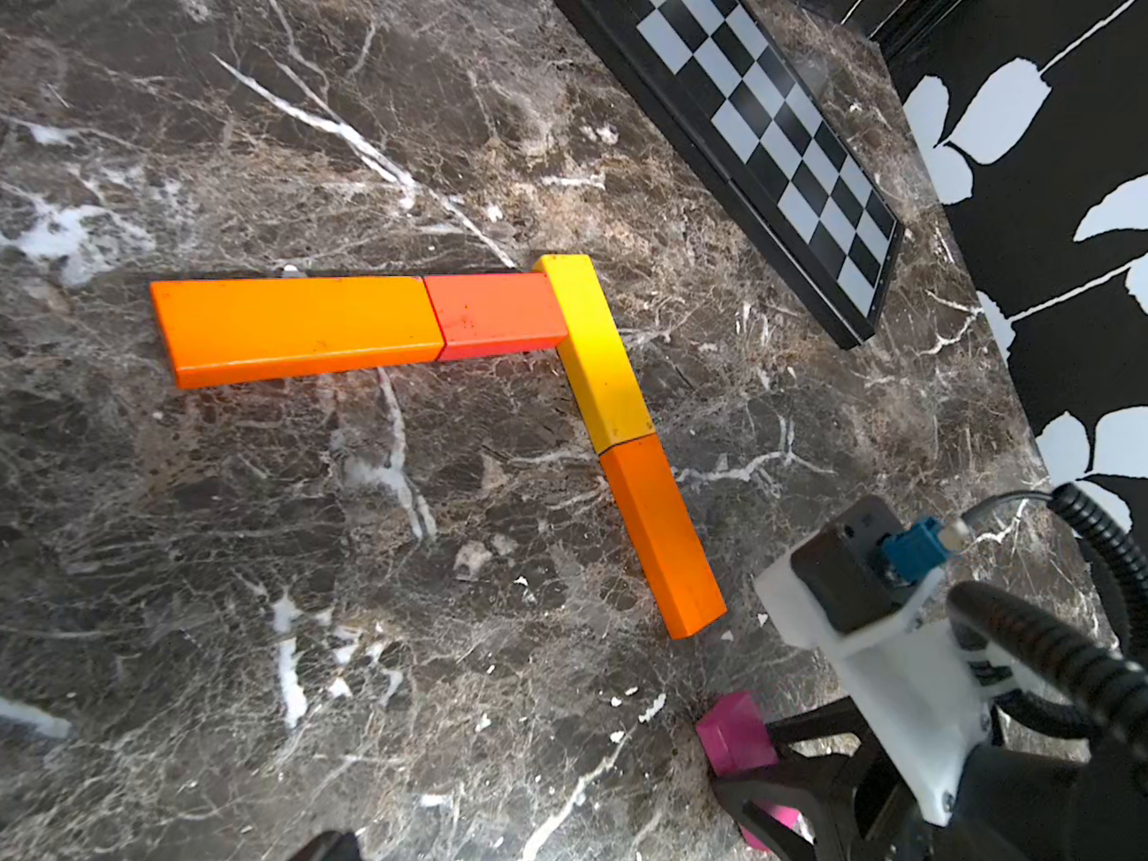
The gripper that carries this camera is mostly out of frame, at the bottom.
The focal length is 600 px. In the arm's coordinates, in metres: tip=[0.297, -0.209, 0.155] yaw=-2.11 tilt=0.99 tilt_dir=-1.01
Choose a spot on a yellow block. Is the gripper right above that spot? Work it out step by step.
Yellow block: pixel (595, 355)
Spot straight below the gripper: (408, 808)
Error right in the image ≈ 0.056 m
Error up in the image ≈ 0.184 m
Image right, in the arm's axes = (cos(yaw), sin(yaw)) = (cos(-2.11), sin(-2.11)) = (-0.513, -0.858)
Image up, in the arm's axes = (-sin(yaw), cos(yaw)) = (0.858, -0.513)
Move = error right * image right + error up * image up = 0.056 * (-0.513, -0.858) + 0.184 * (0.858, -0.513) = (0.129, -0.142) m
Goal = tip + move = (0.297, -0.209) + (0.129, -0.142) = (0.426, -0.351) m
Distance to move = sqrt(0.129^2 + (-0.142)^2) = 0.192 m
Lined up (within 0.02 m)? 0.192 >= 0.02, so no
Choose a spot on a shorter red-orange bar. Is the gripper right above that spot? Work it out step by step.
Shorter red-orange bar: pixel (635, 461)
Spot straight below the gripper: (408, 808)
Error right in the image ≈ 0.081 m
Error up in the image ≈ 0.138 m
Image right, in the arm's axes = (cos(yaw), sin(yaw)) = (cos(-2.11), sin(-2.11)) = (-0.513, -0.858)
Image up, in the arm's axes = (-sin(yaw), cos(yaw)) = (0.858, -0.513)
Move = error right * image right + error up * image up = 0.081 * (-0.513, -0.858) + 0.138 * (0.858, -0.513) = (0.077, -0.140) m
Goal = tip + move = (0.297, -0.209) + (0.077, -0.140) = (0.374, -0.349) m
Distance to move = sqrt(0.077^2 + (-0.140)^2) = 0.160 m
Lined up (within 0.02 m)? 0.160 >= 0.02, so no
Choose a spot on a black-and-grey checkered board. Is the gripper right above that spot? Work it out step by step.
Black-and-grey checkered board: pixel (695, 46)
Spot straight below the gripper: (408, 808)
Error right in the image ≈ 0.109 m
Error up in the image ≈ 0.410 m
Image right, in the arm's axes = (cos(yaw), sin(yaw)) = (cos(-2.11), sin(-2.11)) = (-0.513, -0.858)
Image up, in the arm's axes = (-sin(yaw), cos(yaw)) = (0.858, -0.513)
Move = error right * image right + error up * image up = 0.109 * (-0.513, -0.858) + 0.410 * (0.858, -0.513) = (0.296, -0.304) m
Goal = tip + move = (0.297, -0.209) + (0.296, -0.304) = (0.593, -0.513) m
Distance to move = sqrt(0.296^2 + (-0.304)^2) = 0.424 m
Lined up (within 0.02 m)? 0.424 >= 0.02, so no
